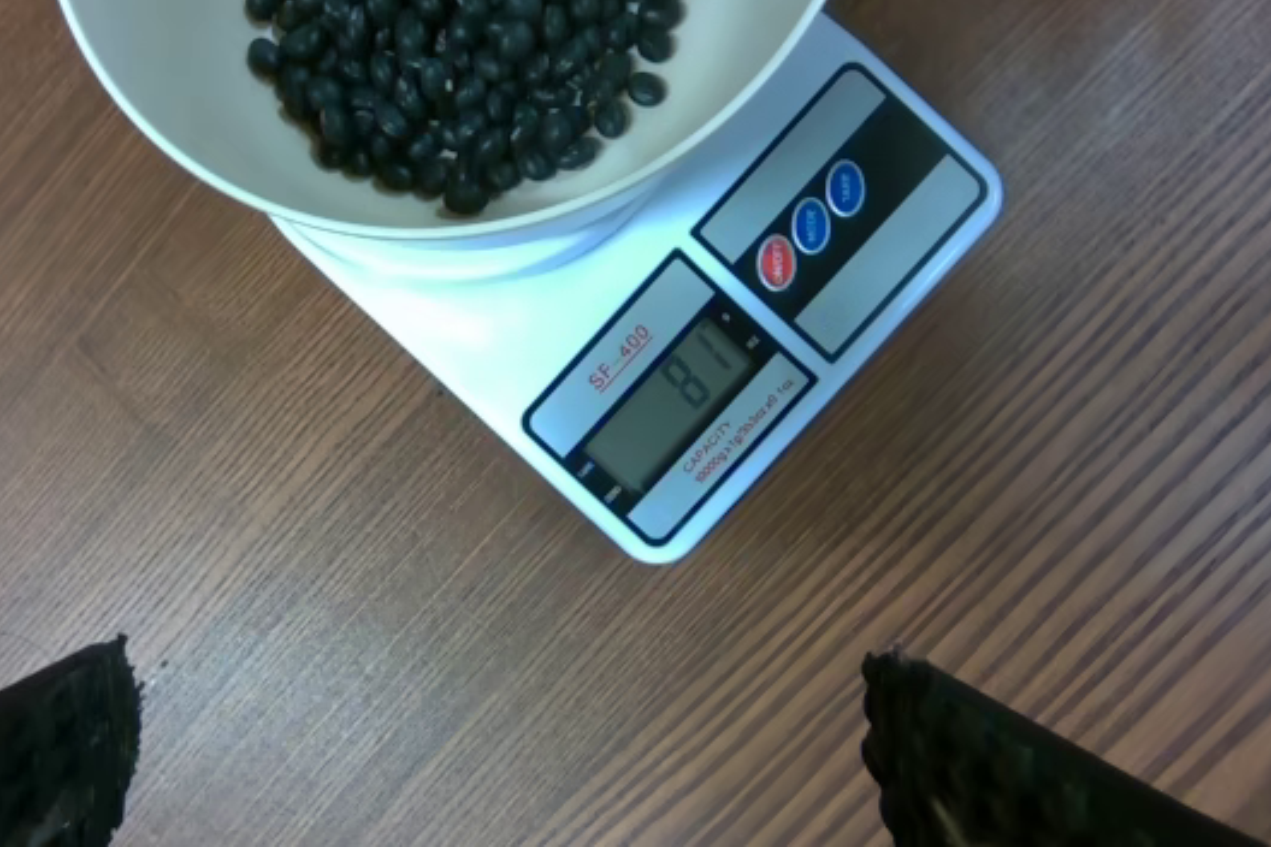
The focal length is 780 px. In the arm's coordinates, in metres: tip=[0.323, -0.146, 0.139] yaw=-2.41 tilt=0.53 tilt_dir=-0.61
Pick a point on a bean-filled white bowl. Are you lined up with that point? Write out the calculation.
Bean-filled white bowl: pixel (162, 30)
Going straight down, the gripper lands at: (581, 554)
Gap right in the picture ≈ -0.096 m
Gap up in the picture ≈ 0.130 m
Picture right, in the arm's axes = (cos(yaw), sin(yaw)) = (cos(-2.41), sin(-2.41)) = (-0.744, -0.668)
Picture up, in the arm's axes = (-sin(yaw), cos(yaw)) = (0.668, -0.744)
Move = gap right × picture right + gap up × picture up = -0.096 × (-0.744, -0.668) + 0.130 × (0.668, -0.744) = (0.158, -0.033) m
Target = tip + move = (0.323, -0.146) + (0.158, -0.033) = (0.481, -0.179) m
Length of the move = √(0.158² + (-0.033)²) = 0.161 m
Lined up (within 0.02 m)? 0.161 ≥ 0.02, so no
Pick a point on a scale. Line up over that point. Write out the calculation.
Scale: pixel (648, 362)
Going straight down, the gripper lands at: (581, 554)
Gap right in the picture ≈ 0.020 m
Gap up in the picture ≈ 0.057 m
Picture right, in the arm's axes = (cos(yaw), sin(yaw)) = (cos(-2.41), sin(-2.41)) = (-0.744, -0.668)
Picture up, in the arm's axes = (-sin(yaw), cos(yaw)) = (0.668, -0.744)
Move = gap right × picture right + gap up × picture up = 0.020 × (-0.744, -0.668) + 0.057 × (0.668, -0.744) = (0.023, -0.056) m
Target = tip + move = (0.323, -0.146) + (0.023, -0.056) = (0.346, -0.202) m
Length of the move = √(0.023² + (-0.056)²) = 0.061 m
Lined up to begin with (within 0.02 m)? 0.061 ≥ 0.02, so no
